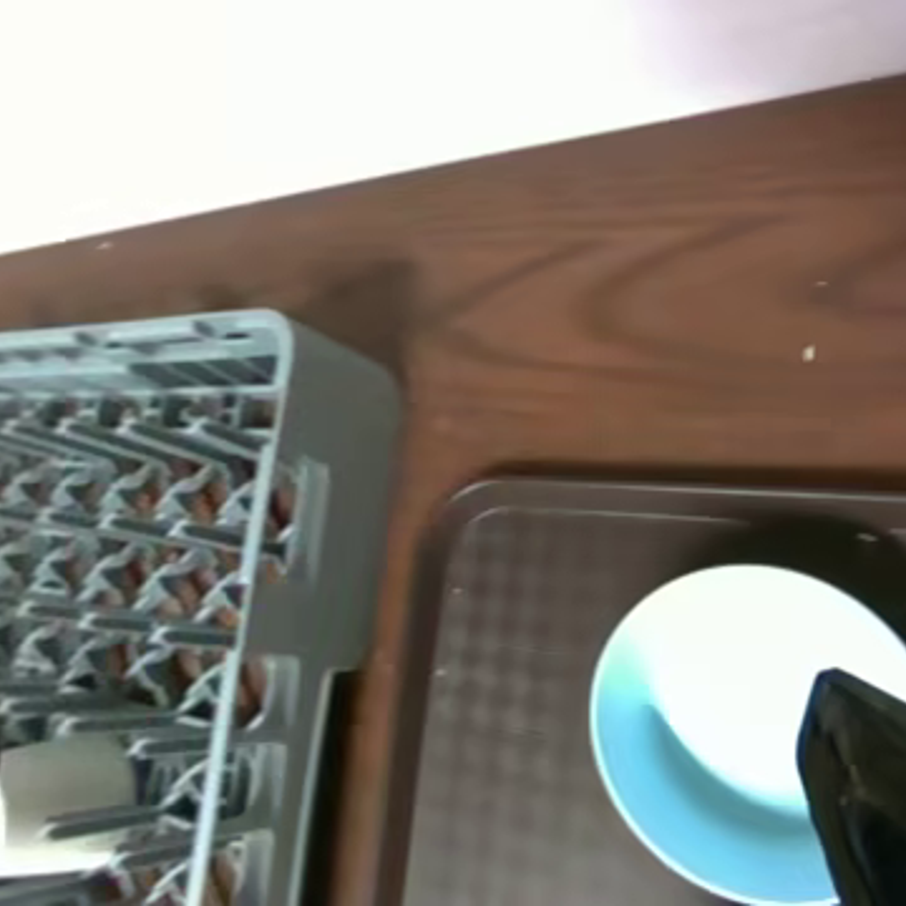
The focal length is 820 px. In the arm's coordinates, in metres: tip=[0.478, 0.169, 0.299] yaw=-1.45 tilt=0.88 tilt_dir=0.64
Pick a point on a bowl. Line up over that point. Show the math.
Bowl: pixel (721, 645)
Spot straight below the gripper: (752, 723)
Gap right in the picture ≈ -0.007 m
Gap up in the picture ≈ 0.031 m
Picture right, in the arm's axes = (cos(yaw), sin(yaw)) = (cos(-1.45), sin(-1.45)) = (0.121, -0.993)
Picture up, in the arm's axes = (-sin(yaw), cos(yaw)) = (0.993, 0.121)
Move = gap right * picture right + gap up * picture up = -0.007 * (0.121, -0.993) + 0.031 * (0.993, 0.121) = (0.030, 0.011) m
Goal = tip + move = (0.478, 0.169) + (0.030, 0.011) = (0.508, 0.180) m
Distance to move = sqrt(0.030^2 + 0.011^2) = 0.032 m
Lined up before moving (within 0.02 m)? 0.032 >= 0.02, so no
